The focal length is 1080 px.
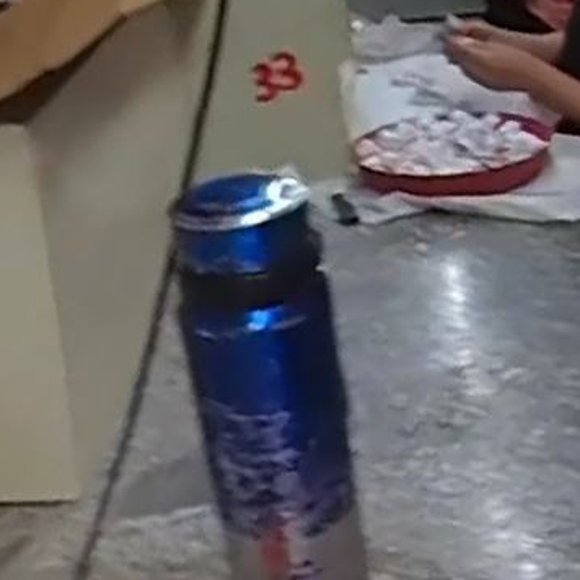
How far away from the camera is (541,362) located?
2.887 feet

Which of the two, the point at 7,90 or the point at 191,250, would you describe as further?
the point at 7,90

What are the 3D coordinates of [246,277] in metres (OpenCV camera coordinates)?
(-0.020, -0.006, 0.516)

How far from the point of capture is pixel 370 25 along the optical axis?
1904mm

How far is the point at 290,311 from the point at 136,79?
0.596m

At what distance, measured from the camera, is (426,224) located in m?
1.171

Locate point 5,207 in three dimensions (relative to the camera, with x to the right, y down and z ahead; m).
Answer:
(-0.182, -0.053, 0.715)

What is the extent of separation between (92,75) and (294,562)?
0.601 m

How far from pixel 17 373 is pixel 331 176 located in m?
0.667

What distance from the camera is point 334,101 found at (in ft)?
4.224

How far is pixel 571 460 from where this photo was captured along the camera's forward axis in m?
0.761

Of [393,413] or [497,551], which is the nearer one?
[497,551]

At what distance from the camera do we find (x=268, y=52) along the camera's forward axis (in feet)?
4.198

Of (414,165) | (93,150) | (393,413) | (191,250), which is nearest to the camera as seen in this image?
(191,250)

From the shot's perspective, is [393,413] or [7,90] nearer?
[7,90]

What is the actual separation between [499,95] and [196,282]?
103.9 centimetres

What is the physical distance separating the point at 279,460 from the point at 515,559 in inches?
7.98

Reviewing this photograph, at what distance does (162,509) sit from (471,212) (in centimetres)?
54.0

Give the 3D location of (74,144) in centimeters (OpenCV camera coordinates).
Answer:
(-19.9, -13.6, 102.7)

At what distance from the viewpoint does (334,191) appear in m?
1.321

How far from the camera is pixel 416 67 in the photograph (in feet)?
5.755

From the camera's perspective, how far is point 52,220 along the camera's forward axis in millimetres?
1060

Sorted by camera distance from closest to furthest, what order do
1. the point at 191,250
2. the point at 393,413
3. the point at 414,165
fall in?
the point at 191,250, the point at 393,413, the point at 414,165
